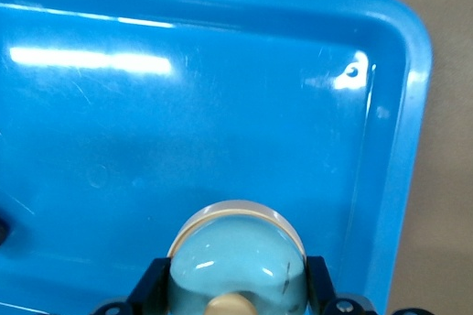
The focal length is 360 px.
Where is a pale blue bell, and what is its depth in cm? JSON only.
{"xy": [241, 244], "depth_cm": 13.4}
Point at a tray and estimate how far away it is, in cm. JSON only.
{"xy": [404, 150], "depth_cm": 19.2}
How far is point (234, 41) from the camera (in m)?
0.224
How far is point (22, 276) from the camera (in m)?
0.257
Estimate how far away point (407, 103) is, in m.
0.190
